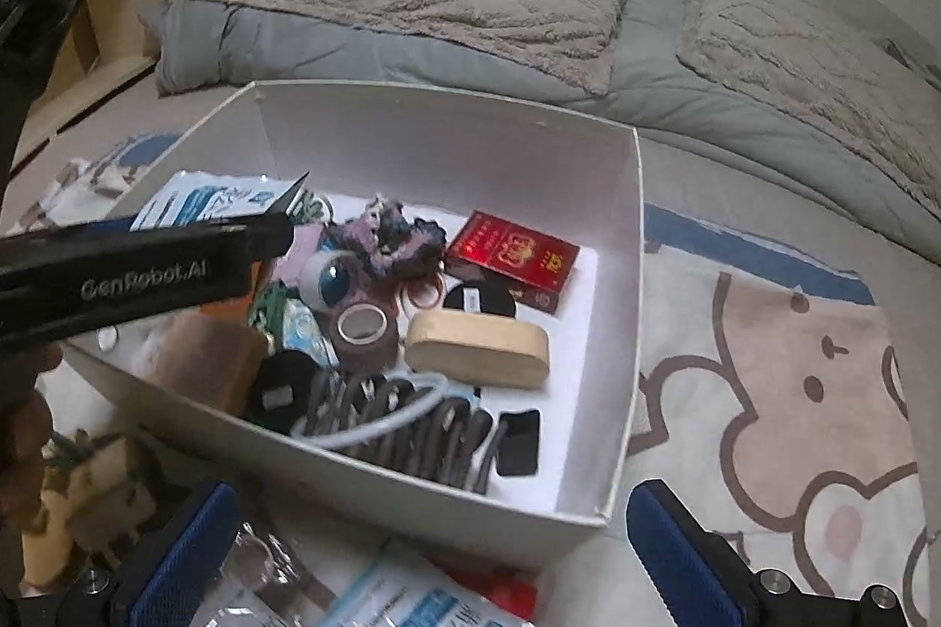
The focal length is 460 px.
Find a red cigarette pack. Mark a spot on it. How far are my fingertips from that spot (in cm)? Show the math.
Where the fingertips would meet: pixel (439, 477), depth ~ 12.9 cm
Red cigarette pack: pixel (533, 264), depth ~ 31.7 cm
Forward = object depth - fingertip depth = 31.7 - 12.9 = 18.8 cm
Right of the fingertips ~ 6.8 cm
Down from the fingertips ~ -9.7 cm
Straight-line distance = sqrt(forward**2 + right**2 + down**2) = sqrt(18.8**2 + 6.8**2 + (-9.7)**2) = 22.2 cm
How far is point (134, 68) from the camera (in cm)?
65.6
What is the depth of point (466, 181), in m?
0.34
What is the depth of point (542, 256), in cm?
32.1
